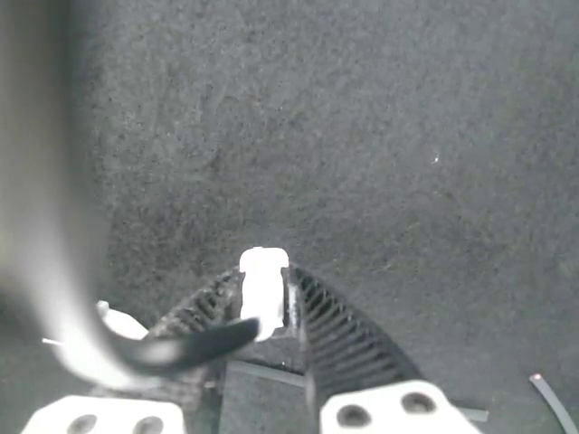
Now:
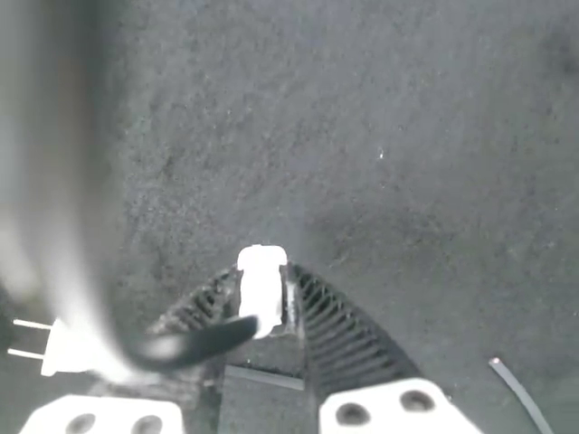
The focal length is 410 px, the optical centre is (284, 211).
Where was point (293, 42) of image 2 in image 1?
[354, 37]
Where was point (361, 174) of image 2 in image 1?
[414, 178]
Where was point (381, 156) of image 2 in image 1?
[436, 162]
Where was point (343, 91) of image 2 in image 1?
[402, 92]
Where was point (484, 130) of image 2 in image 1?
[545, 140]
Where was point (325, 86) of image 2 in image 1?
[383, 85]
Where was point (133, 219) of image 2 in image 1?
[176, 213]
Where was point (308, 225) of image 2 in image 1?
[355, 229]
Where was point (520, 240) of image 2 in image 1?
[572, 255]
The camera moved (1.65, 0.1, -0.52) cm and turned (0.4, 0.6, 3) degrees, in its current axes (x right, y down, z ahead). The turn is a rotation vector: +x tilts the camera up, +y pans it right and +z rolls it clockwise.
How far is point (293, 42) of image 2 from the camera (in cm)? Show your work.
Same point in image 1: (354, 37)
Lens distortion: small
Corrected for the turn = (354, 37) rotated by (-0.4, -0.6, -3) degrees = (340, 37)
Shift in x = 340 - 293 = 47 px
Pixels from centre = 340 - 284 = 56 px
Depth = (focal length * move right - pixels from centre * move ahead) / shift = (410 * 1.65 - 56 * (-0.52)) / 47 = (676.5 - (-29.12)) / 47 = 705.62 / 47 = 15.0 cm
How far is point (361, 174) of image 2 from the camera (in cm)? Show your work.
Same point in image 1: (414, 178)
Lens distortion: small
Corrected for the turn = (414, 178) rotated by (-0.4, -0.6, -3) degrees = (407, 174)
Shift in x = 407 - 361 = 46 px
Pixels from centre = 407 - 284 = 123 px
Depth = (focal length * move right - pixels from centre * move ahead) / shift = (410 * 1.65 - 123 * (-0.52)) / 46 = (676.5 - (-63.96)) / 46 = 740.46 / 46 = 16.1 cm
